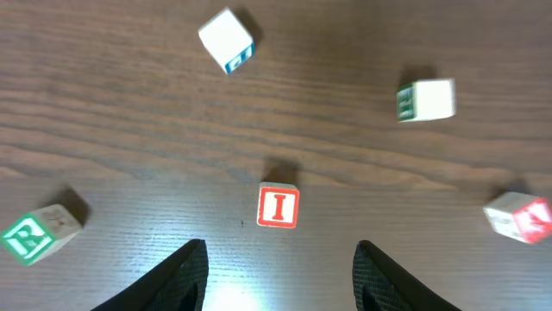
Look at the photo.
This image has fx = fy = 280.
**Question:** How far would the fingers have to move in a straight line to touch the green-lettered cube at (426, 103)?
**Answer:** I'd put it at 18.5 cm.

**Question:** how much further does the gripper need to advance to be level with the block at (47, 227)
**Answer:** 8.8 cm in the pointing direction.

**Question:** Compared with the jaws, is the block at (47, 227) on the left or the right?
**Answer:** I'd say left.

